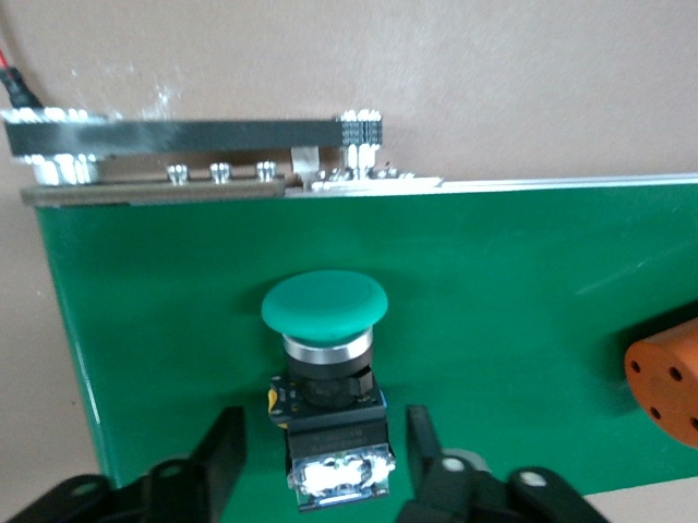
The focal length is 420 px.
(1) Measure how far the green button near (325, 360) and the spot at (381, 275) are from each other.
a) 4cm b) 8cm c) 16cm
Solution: a
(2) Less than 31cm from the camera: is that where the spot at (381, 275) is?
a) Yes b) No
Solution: a
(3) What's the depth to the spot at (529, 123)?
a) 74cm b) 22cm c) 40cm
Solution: b
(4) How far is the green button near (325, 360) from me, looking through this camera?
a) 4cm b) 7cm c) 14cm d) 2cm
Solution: c
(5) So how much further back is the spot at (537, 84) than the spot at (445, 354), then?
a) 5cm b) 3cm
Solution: a
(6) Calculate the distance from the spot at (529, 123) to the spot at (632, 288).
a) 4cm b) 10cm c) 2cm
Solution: b
